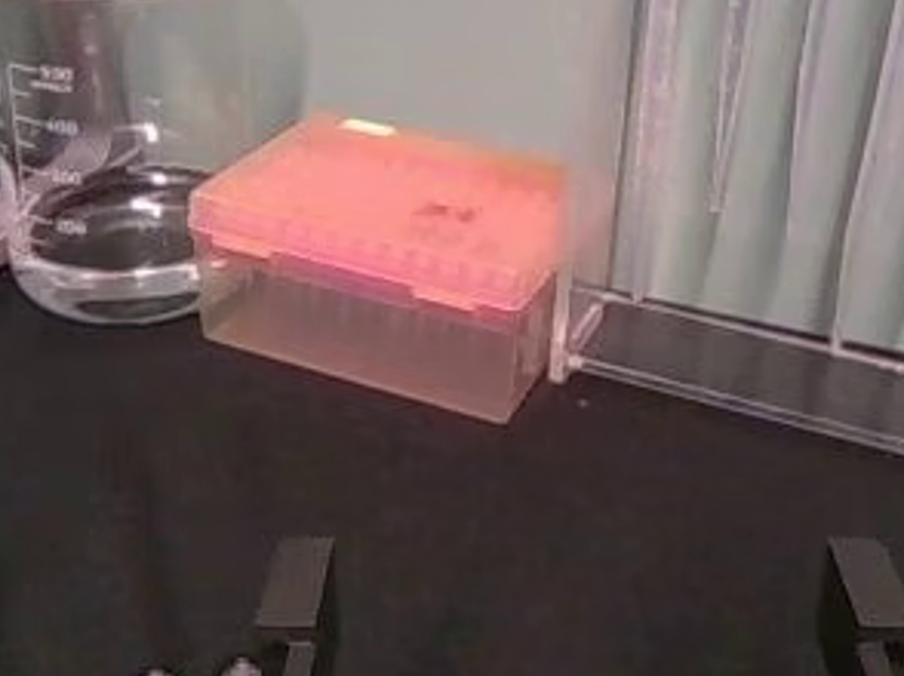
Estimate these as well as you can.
So how far away from us is the pink tip box @ (370,253) in this picture?
=> That's 370 millimetres.
Could you tell me whether the pink tip box @ (370,253) would fit into a gap 50 millimetres wide? Reply YES or NO.
=> NO
